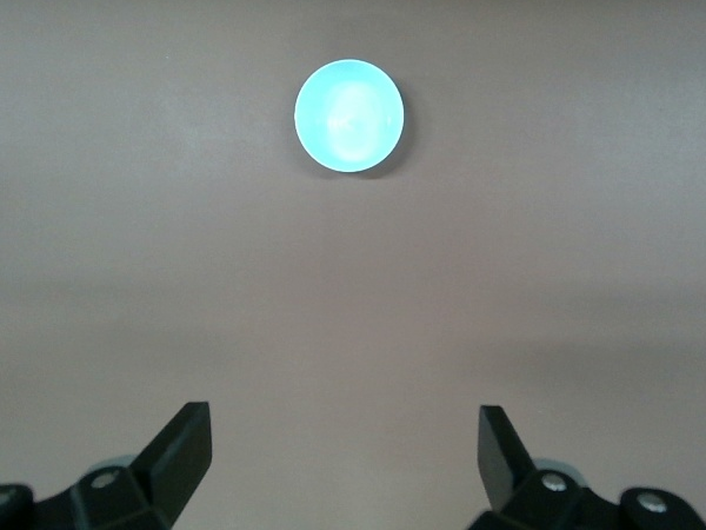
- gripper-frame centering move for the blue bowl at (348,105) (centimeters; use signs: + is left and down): (+2.1, -18.2)
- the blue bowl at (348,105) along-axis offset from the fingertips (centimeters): 38.6
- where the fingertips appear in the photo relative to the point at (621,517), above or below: above
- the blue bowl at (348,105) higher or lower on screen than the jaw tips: higher
